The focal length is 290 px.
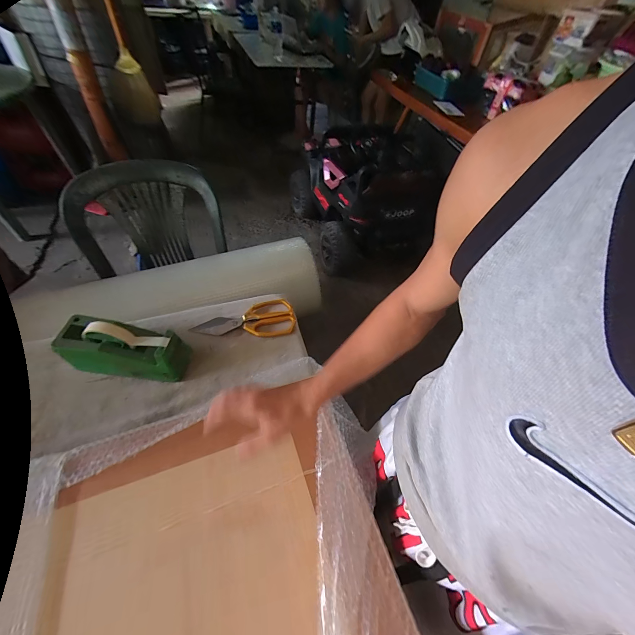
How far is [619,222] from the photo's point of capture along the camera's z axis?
12.4 cm

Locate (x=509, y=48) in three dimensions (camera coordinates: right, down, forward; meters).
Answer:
(1.234, -1.728, 1.862)

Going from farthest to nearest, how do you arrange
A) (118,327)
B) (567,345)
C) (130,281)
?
(130,281) → (118,327) → (567,345)

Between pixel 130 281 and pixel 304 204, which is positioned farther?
pixel 304 204

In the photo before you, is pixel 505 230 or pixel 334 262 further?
pixel 334 262

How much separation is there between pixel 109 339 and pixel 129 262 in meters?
1.64

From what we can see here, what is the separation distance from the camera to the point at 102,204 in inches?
36.07

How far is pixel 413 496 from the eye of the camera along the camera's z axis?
1.207 ft

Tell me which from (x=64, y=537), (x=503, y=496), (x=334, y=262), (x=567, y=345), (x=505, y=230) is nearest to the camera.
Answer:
(x=567, y=345)

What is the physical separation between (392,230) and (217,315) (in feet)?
4.01

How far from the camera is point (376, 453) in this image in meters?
0.48

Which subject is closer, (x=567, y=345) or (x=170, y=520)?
(x=567, y=345)

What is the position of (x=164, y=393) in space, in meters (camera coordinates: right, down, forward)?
(-0.293, 0.146, 0.556)

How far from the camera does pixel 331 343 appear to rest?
1831 mm

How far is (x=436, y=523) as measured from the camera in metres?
0.31

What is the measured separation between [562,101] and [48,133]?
2.70m

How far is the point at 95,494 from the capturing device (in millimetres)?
426

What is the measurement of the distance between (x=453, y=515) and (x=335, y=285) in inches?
61.35

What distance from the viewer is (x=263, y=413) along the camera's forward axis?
39.9 centimetres

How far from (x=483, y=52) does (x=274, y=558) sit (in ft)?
8.53

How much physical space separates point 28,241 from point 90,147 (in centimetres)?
74.1

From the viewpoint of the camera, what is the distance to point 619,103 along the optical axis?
13.7 centimetres

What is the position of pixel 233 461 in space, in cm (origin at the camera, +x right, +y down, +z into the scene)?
(-13.4, 23.1, 46.6)
